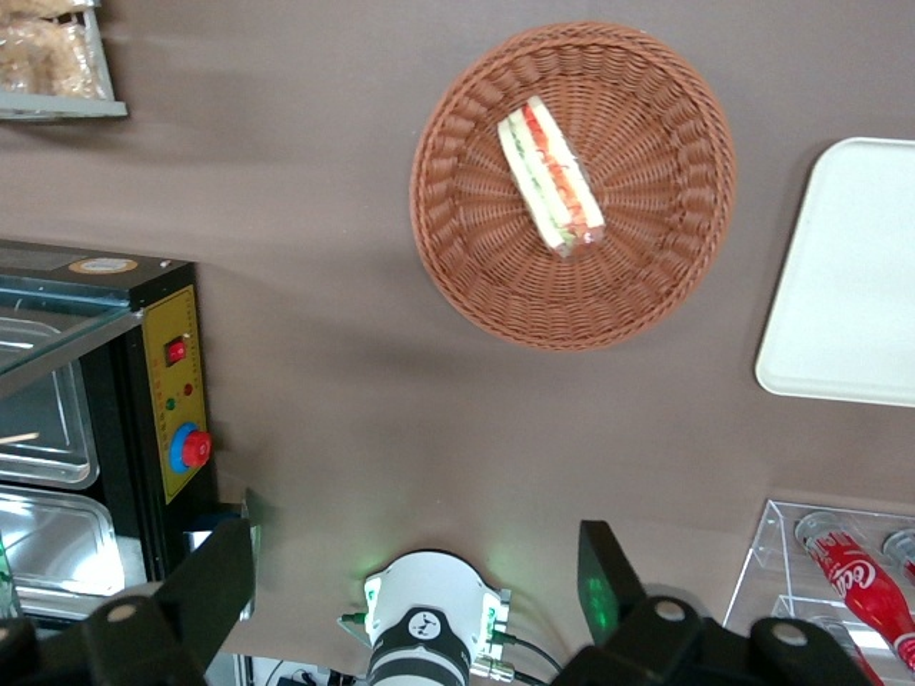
**Question:** Splitting the photo into two halves along a vertical line through the gripper, is the sandwich missing from the left or right part?
**Answer:** Left

**Question:** Which of the gripper's sides, right or left, faces the sandwich from the wrist camera's view?
**Answer:** Right

